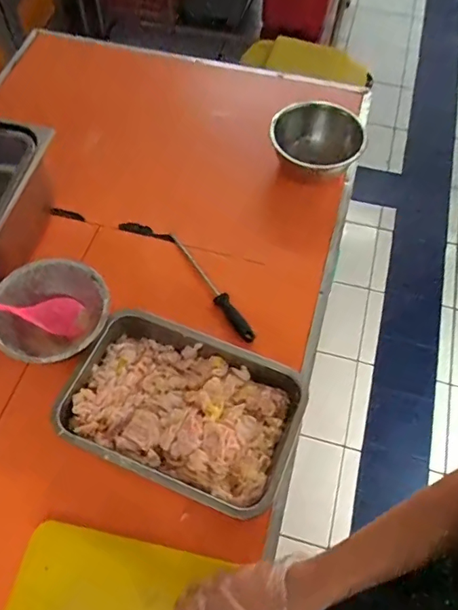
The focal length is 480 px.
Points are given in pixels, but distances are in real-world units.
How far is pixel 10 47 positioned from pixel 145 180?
39.05 inches

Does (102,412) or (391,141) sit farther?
(391,141)

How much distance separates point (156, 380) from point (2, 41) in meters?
1.593

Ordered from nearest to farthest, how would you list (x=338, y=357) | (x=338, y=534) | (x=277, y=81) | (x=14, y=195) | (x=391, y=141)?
(x=14, y=195)
(x=277, y=81)
(x=338, y=534)
(x=338, y=357)
(x=391, y=141)

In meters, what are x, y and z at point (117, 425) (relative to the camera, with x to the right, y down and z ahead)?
(-0.153, 0.164, 0.645)

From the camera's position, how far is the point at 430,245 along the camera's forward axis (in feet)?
5.556

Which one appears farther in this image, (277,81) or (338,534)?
(338,534)

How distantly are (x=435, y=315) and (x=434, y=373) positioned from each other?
19.4 cm

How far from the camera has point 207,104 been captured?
115.5 cm

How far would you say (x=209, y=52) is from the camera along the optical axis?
7.953 ft

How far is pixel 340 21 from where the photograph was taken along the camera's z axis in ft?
7.634

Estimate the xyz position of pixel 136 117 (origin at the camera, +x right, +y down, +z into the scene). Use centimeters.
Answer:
(-21.7, -43.6, 115.2)

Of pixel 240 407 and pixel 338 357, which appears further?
pixel 338 357

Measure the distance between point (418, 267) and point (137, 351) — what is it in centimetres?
122.9

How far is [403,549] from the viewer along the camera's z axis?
46.4 centimetres

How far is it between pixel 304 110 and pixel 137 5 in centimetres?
179.2

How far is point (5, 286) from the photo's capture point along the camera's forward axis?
28.48 inches

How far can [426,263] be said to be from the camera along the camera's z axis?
1.655 meters

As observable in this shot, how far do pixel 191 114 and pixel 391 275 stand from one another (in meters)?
0.909

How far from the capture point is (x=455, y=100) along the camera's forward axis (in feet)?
5.854

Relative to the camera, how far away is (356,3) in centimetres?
227.6

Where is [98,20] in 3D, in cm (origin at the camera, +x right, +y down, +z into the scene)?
(-65.6, -141.3, 247.8)

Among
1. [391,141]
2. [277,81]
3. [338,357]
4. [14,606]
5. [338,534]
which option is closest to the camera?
[14,606]
